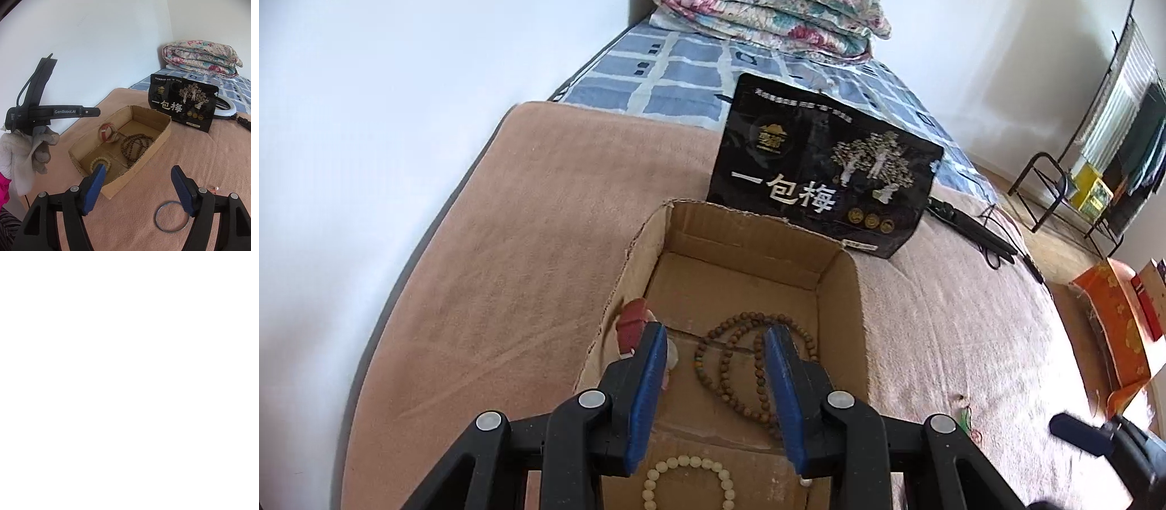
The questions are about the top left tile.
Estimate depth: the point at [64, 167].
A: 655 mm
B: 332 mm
B
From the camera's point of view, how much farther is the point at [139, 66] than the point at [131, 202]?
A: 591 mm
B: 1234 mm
A
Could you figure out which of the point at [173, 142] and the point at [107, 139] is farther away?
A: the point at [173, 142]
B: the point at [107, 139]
B
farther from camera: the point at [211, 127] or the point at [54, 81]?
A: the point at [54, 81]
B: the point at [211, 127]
A
